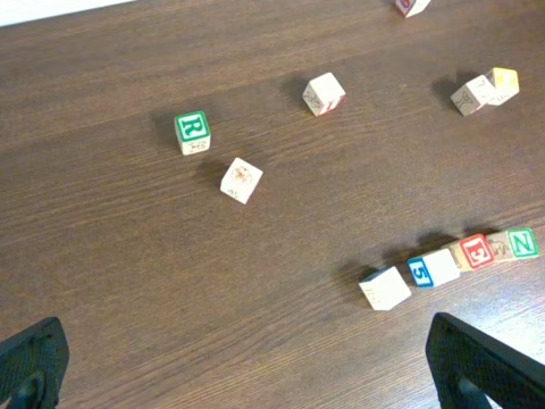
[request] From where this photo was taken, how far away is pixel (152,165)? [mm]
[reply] 376 mm.
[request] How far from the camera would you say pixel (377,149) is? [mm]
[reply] 432 mm.
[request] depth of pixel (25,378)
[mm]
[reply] 75 mm.
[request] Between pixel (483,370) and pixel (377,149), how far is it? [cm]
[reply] 38 cm.
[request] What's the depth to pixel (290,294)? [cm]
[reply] 36 cm.
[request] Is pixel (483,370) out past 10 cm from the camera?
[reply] No.
